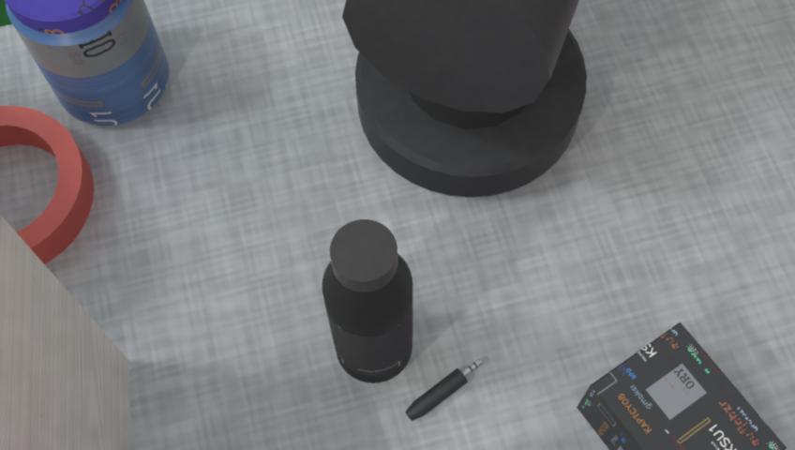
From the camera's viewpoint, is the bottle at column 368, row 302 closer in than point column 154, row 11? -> Yep.
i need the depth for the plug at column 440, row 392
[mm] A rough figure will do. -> 539mm.
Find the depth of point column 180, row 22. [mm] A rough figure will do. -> 656mm.
